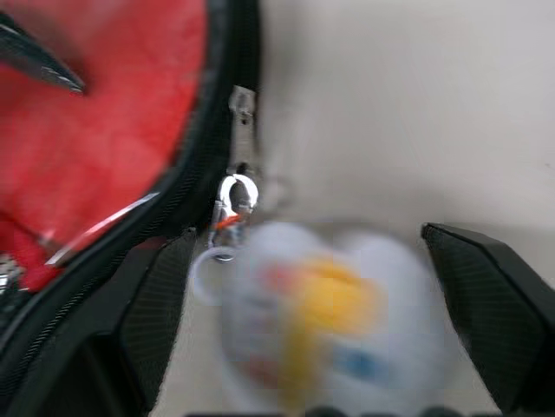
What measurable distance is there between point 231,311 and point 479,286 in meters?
0.060

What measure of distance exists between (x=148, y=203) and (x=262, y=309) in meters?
0.050

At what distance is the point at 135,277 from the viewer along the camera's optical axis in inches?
2.69

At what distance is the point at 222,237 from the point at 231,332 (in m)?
0.033

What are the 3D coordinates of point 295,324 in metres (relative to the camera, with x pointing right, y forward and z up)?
(0.006, 0.082, -0.028)

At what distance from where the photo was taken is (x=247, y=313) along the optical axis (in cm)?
8.8

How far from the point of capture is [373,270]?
0.296 feet

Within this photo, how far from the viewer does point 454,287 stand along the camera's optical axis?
0.083m

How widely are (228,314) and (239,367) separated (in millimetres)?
14

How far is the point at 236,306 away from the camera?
3.57 inches

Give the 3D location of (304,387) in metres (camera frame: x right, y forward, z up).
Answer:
(0.008, 0.078, -0.041)

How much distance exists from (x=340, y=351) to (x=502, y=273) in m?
0.039

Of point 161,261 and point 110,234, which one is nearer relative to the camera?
point 161,261

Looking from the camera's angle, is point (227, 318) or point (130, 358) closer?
point (130, 358)

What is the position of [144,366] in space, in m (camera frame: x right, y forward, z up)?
(-0.025, 0.066, -0.031)

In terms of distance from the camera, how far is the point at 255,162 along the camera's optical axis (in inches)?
4.85

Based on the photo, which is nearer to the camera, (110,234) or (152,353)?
(152,353)

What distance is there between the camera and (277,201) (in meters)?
0.130

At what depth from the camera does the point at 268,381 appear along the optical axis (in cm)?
8.1

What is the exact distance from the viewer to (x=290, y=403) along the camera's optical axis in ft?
0.256

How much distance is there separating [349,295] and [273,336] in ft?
0.069
